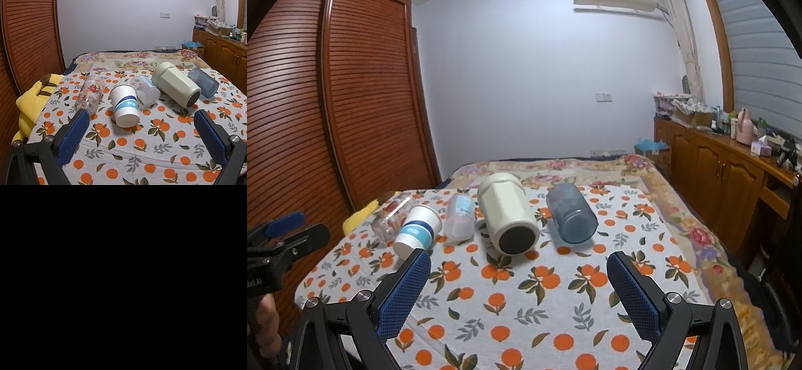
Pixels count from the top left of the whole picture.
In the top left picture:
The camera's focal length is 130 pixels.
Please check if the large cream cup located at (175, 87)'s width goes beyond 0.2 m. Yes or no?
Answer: No
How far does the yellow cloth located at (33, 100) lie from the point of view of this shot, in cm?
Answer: 41.2 cm
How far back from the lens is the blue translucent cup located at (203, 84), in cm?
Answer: 37.9 cm
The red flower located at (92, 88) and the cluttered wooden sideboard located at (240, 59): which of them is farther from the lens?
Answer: The cluttered wooden sideboard
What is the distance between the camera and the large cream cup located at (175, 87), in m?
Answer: 0.336 m
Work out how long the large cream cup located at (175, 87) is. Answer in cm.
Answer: 15.2 cm
